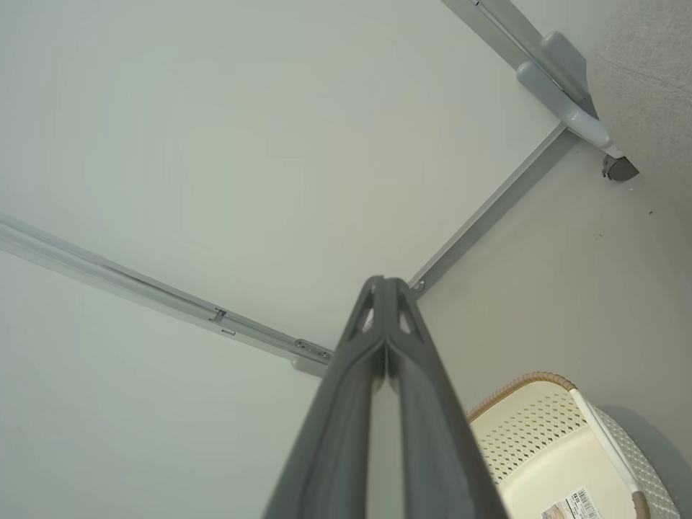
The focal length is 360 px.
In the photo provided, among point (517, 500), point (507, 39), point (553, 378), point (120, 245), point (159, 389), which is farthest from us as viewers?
point (120, 245)

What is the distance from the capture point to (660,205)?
529mm

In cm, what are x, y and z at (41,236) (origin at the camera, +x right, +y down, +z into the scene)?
(-77.1, -5.8, 93.2)

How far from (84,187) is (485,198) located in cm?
96.5

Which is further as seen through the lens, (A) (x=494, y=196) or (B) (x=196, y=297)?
(B) (x=196, y=297)

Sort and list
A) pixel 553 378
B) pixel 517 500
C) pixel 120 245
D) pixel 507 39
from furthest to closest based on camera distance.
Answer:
1. pixel 120 245
2. pixel 507 39
3. pixel 517 500
4. pixel 553 378

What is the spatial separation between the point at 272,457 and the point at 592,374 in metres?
0.698

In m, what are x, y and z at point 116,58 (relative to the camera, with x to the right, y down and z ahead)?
(-0.447, -0.393, 0.706)

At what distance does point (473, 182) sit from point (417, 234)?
191 millimetres

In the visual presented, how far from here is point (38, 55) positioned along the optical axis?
0.709 m

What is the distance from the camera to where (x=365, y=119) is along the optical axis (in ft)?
2.475

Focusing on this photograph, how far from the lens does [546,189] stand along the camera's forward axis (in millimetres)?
780

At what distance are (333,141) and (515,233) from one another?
47.5 centimetres

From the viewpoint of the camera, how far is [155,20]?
66.7 cm

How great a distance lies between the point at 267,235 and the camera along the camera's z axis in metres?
0.936

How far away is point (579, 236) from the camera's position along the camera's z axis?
0.647 meters

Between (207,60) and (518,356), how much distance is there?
83.4cm

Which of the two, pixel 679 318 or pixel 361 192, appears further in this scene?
pixel 361 192

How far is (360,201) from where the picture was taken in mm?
867

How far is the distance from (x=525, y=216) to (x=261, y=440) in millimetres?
820

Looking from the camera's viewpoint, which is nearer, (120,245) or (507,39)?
(507,39)

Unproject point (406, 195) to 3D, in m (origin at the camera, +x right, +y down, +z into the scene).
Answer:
(0.149, -0.155, 0.851)

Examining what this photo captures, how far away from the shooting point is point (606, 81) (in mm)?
337
